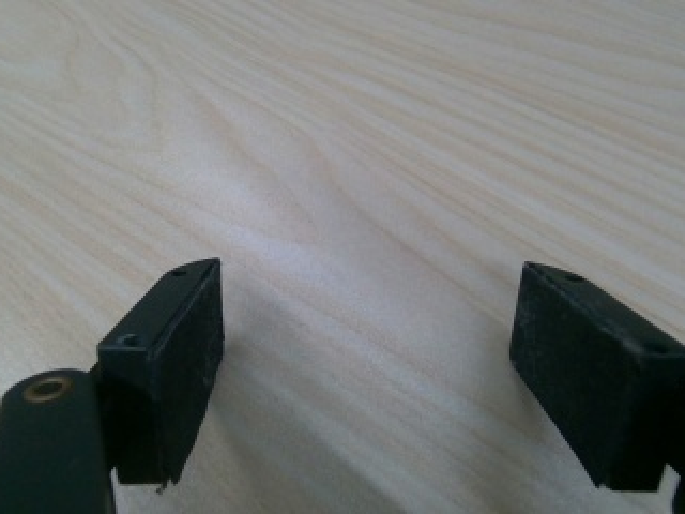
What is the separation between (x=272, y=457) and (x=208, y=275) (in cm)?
4.2

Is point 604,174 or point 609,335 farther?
point 604,174

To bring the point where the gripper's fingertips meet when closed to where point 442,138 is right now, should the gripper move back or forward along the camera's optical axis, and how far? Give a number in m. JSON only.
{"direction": "forward", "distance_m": 0.030}

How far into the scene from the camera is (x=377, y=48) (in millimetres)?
163

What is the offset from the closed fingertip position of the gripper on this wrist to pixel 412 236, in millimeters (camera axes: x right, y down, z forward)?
(14, -12, 12)

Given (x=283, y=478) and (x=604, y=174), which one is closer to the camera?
(x=283, y=478)

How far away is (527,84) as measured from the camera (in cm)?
15.6

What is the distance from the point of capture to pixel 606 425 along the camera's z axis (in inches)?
2.68

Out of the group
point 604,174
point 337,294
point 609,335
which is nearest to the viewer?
point 609,335

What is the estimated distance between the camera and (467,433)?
10.1cm

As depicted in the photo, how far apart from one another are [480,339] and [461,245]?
0.03 m

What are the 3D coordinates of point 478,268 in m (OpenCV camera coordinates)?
(0.035, 0.003, 0.121)

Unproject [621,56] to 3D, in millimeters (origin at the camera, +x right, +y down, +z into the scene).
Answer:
(96, -69, 164)

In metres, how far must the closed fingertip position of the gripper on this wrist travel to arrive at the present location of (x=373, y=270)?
0.008

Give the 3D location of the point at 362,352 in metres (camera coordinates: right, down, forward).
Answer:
(0.005, 0.022, 0.109)

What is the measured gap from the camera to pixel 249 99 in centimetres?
14.9

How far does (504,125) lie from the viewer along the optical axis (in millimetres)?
146

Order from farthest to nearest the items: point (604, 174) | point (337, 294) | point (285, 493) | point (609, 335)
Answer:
1. point (604, 174)
2. point (337, 294)
3. point (285, 493)
4. point (609, 335)

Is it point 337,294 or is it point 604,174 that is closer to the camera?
point 337,294

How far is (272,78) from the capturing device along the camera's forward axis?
0.15m

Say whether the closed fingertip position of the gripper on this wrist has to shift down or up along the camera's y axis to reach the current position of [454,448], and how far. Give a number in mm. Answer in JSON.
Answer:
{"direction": "down", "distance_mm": 34}

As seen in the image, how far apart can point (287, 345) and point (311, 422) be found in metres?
0.02

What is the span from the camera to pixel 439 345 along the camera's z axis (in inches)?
4.34

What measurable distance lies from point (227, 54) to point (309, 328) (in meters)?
0.10

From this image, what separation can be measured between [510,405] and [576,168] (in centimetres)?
7.5

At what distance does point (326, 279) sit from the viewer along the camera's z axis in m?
0.12

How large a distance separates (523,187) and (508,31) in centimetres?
7.1
